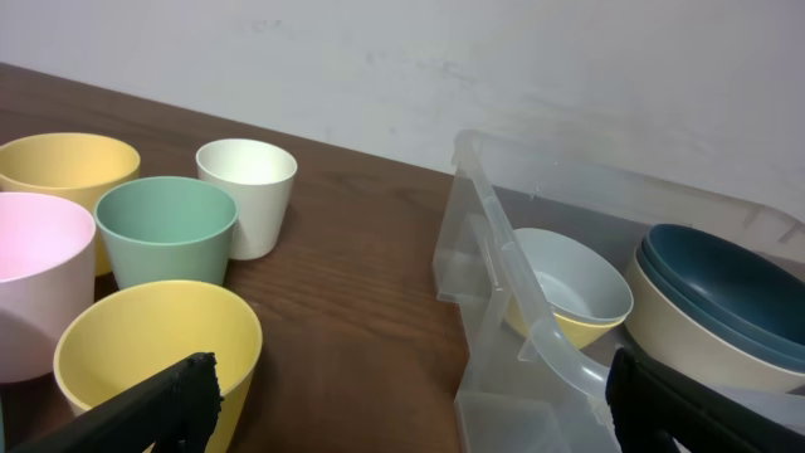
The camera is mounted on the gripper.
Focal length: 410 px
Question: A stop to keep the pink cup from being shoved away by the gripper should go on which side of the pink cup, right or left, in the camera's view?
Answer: left

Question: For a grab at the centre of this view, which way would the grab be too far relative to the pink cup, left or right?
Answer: right

